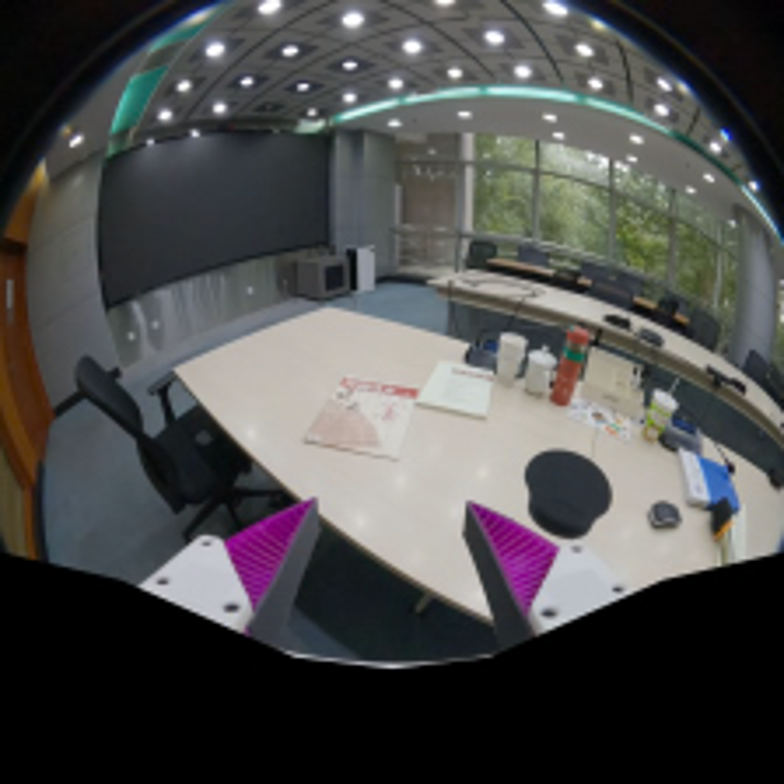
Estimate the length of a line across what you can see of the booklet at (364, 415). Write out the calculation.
True span ≈ 21.8 cm
Opposite edges: (322, 407), (408, 425)
Span in pixels = √((408 − 322)² + (425 − 407)²) = 88 px
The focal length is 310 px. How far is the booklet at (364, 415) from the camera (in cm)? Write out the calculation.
Depth = focal length × true span / span in pixels = 310 × 21.8 / 88 = 76.8 cm
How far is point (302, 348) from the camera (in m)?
1.086
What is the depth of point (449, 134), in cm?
391.6
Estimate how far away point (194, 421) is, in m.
1.135
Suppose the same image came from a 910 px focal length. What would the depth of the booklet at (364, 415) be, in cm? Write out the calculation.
Depth = focal length × true span / span in pixels = 910 × 21.8 / 88 = 225.4 cm
